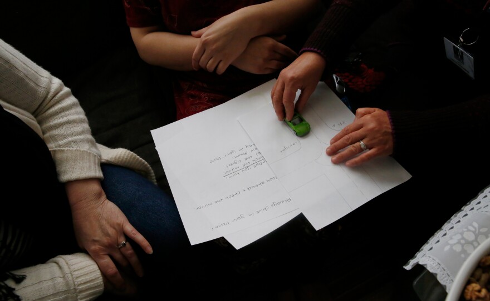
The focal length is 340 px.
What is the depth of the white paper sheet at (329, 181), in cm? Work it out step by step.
Endpoints: (268, 96), (350, 212)
Physical size ≈ 28.6 cm
Size in the image = sqrt((350 - 268)^2 + (212 - 96)^2) = 142 px
Depth = focal length * physical size / size in the image = 340 * 28.6 / 142 = 68.5 cm
